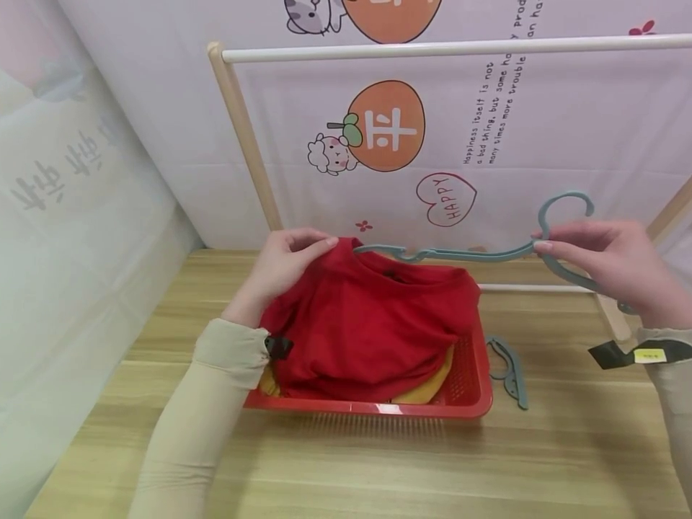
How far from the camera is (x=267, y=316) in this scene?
54.3 cm

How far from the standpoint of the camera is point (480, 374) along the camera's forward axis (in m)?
0.438

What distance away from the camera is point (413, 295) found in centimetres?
46.3

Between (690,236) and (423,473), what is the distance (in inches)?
28.24

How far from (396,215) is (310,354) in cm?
35.2

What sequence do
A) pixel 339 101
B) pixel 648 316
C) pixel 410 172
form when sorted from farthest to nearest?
pixel 410 172 > pixel 339 101 > pixel 648 316

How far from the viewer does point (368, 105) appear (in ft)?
1.688

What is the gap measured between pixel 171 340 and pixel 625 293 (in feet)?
2.239

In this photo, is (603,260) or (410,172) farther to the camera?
(410,172)

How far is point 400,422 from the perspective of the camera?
0.498m

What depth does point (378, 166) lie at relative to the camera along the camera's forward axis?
0.599m

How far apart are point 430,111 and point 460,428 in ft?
1.706

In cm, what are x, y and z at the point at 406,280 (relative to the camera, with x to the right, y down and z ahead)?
(8.4, 3.2, 46.8)

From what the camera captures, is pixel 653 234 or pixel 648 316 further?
pixel 653 234

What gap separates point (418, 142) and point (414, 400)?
0.443m

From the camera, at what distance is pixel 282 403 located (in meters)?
0.460

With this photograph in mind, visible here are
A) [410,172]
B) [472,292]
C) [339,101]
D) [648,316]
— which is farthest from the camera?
[410,172]

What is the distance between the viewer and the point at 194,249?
2.737ft

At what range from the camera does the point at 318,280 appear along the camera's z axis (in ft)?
1.587

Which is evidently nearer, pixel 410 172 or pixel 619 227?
pixel 619 227

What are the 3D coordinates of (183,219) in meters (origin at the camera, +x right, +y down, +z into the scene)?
(-0.350, -0.097, 0.758)

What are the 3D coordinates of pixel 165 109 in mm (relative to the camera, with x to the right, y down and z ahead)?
(-319, -297, 624)

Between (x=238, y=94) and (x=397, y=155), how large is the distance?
10.76 inches
